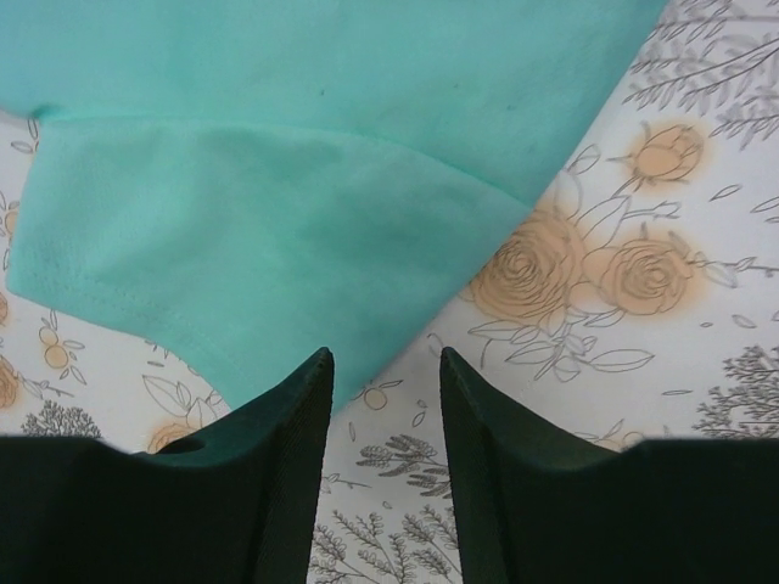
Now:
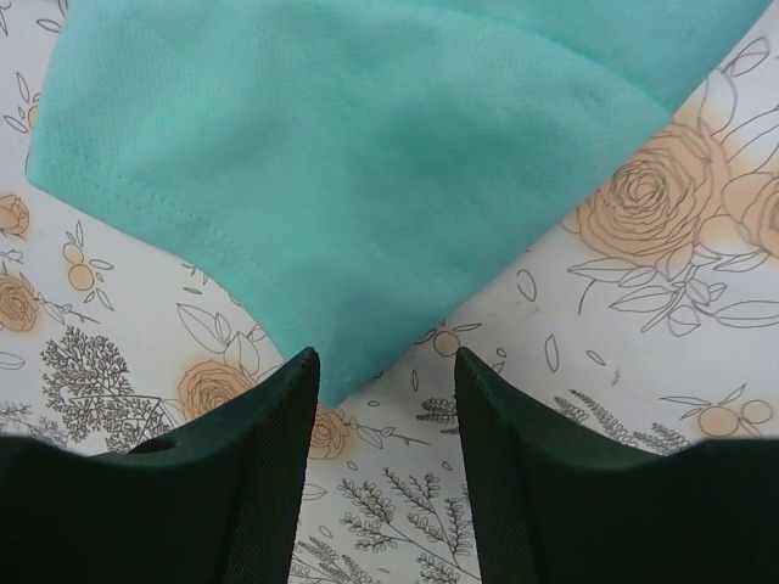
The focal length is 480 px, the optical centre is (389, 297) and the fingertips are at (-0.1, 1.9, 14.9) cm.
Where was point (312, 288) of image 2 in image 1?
[259, 356]
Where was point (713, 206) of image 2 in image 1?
[576, 275]
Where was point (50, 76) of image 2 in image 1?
[24, 200]
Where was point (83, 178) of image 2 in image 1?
[55, 282]
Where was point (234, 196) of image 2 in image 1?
[186, 285]
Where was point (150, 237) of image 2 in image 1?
[115, 325]
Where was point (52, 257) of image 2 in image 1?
[30, 340]
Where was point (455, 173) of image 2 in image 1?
[366, 259]
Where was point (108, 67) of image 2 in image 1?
[73, 190]
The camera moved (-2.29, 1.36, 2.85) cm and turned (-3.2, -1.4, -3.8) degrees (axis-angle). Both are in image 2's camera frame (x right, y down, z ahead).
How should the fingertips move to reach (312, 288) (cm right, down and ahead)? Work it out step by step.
Same point in image 1: (259, 356)
Lens distortion: small
Corrected for the turn = (259, 356) rotated by (3.2, 1.4, 3.8) degrees = (269, 320)
Disparity in x = 269 - 312 = -43 px
Pixels from centre = 269 - 389 = -120 px
Depth = (focal length * move right - pixels from centre * move ahead) / disparity = (480 * (-2.29) - (-120) * 2.85) / (-43) = (-1099.2 - (-342)) / (-43) = -757.2 / (-43) = 17.6 cm
Right of the camera = (x - centre x) * depth / focal length = (312 - 389) * 17.6 / 480 = -2.8 cm
Down from the camera = (y - centre y) * depth / focal length = (288 - 297) * 17.6 / 480 = -0.3 cm
From the fingertips = (right, down, depth) - fingertips = (-2.8, -0.3, 17.6) - (-0.1, 1.9, 14.9) = (-2.7, -2.2, 2.7) cm
Between the fingers? no
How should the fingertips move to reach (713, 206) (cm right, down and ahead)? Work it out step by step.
Same point in image 1: (576, 275)
Lens distortion: small
Corrected for the turn = (576, 275) rotated by (3.2, 1.4, 3.8) degrees = (592, 261)
Disparity in x = 592 - 713 = -121 px
Pixels from centre = 592 - 389 = 203 px
Depth = (focal length * move right - pixels from centre * move ahead) / disparity = (480 * (-2.29) - 203 * 2.85) / (-121) = (-1099.2 - 578.55) / (-121) = -1677.75 / (-121) = 13.9 cm
Right of the camera = (x - centre x) * depth / focal length = (713 - 389) * 13.9 / 480 = 9.4 cm
Down from the camera = (y - centre y) * depth / focal length = (206 - 297) * 13.9 / 480 = -2.6 cm
From the fingertips = (right, down, depth) - fingertips = (9.4, -2.6, 13.9) - (-0.1, 1.9, 14.9) = (9.5, -4.5, -1.0) cm
Between the fingers? no
